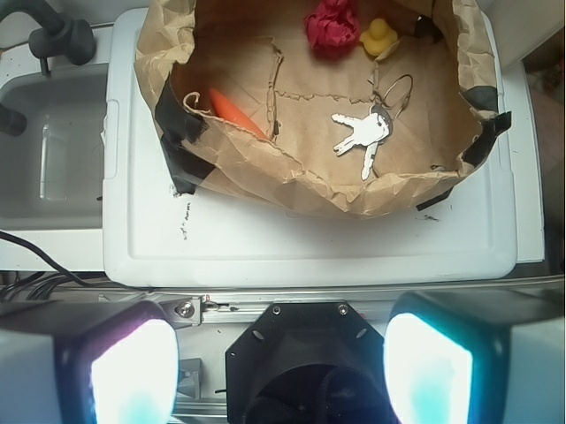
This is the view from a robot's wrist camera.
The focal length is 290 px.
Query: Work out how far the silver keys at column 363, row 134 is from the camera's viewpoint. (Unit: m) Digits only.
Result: 0.287
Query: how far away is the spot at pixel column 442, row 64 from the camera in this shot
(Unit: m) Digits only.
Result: 0.271
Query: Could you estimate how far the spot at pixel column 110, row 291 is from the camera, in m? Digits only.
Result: 0.290
